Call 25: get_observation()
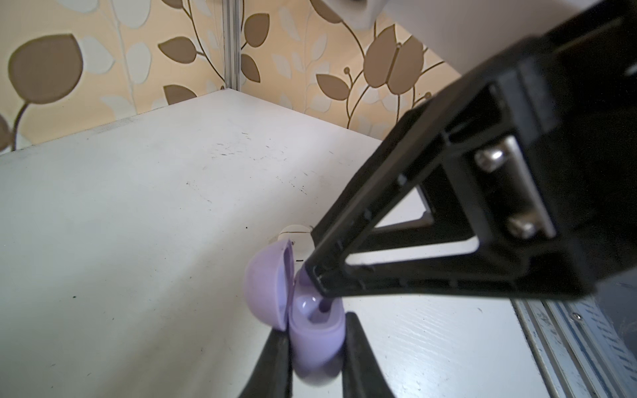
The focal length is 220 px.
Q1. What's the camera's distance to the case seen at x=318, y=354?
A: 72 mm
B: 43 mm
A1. A

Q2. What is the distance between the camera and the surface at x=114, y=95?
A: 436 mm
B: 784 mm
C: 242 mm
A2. A

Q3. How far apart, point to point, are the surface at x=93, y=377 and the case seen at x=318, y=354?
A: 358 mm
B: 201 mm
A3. B

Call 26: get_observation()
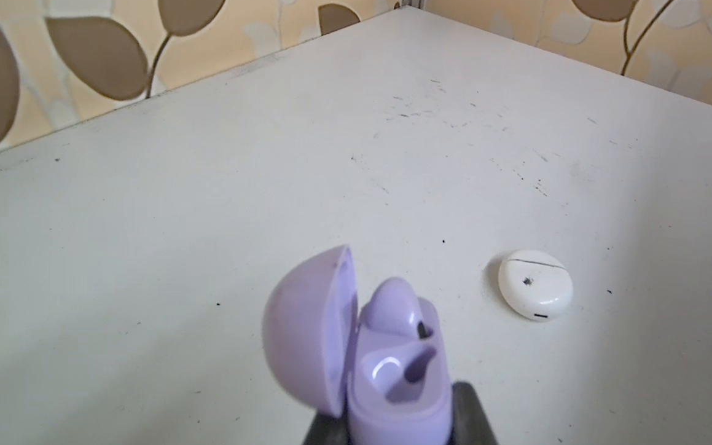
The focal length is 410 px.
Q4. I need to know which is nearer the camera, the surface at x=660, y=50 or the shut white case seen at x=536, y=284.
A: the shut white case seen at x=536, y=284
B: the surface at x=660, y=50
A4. A

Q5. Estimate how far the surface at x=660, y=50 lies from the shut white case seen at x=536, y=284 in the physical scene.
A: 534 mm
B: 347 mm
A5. A

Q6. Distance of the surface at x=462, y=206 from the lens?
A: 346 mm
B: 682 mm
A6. A

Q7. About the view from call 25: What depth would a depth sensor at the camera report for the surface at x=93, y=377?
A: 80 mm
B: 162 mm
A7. B

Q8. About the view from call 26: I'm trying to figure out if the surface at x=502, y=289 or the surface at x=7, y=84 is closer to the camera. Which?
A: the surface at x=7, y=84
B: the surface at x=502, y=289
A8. B

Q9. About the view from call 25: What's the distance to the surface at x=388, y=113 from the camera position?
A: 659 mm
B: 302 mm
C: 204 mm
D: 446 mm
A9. A

